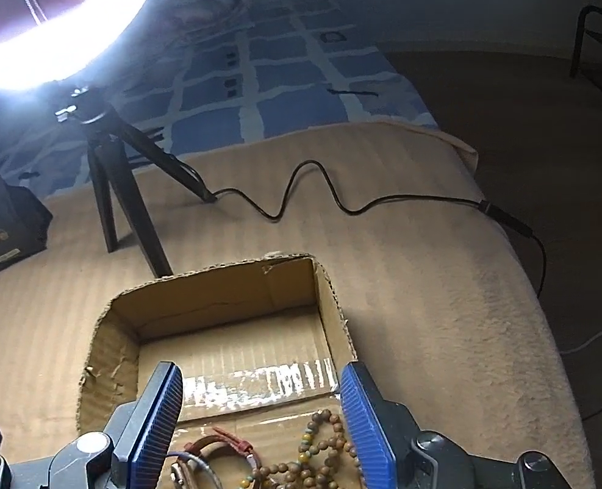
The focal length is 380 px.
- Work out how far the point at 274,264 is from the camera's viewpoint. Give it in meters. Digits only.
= 0.260
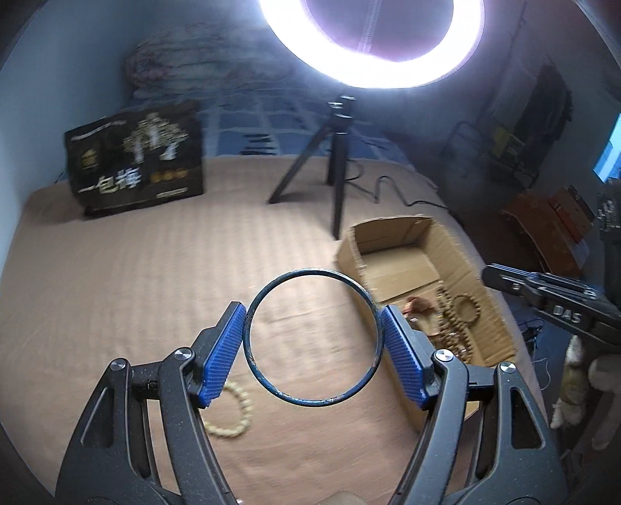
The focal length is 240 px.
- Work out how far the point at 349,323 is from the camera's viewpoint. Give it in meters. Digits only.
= 0.269
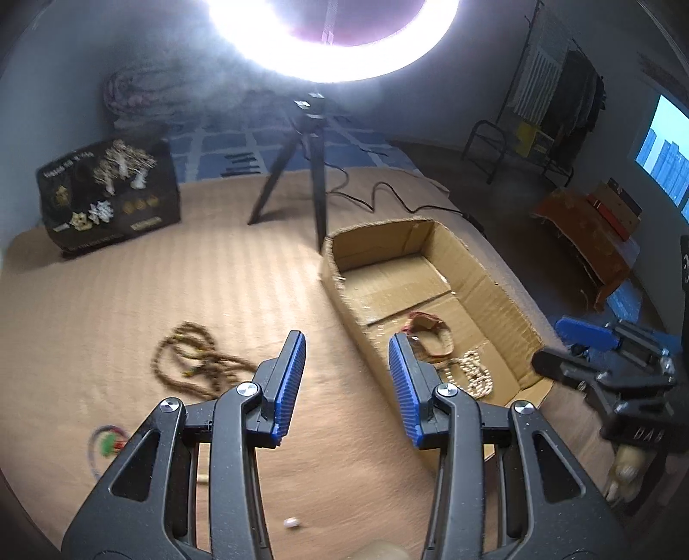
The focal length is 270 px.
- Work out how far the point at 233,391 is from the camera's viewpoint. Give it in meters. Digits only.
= 0.074
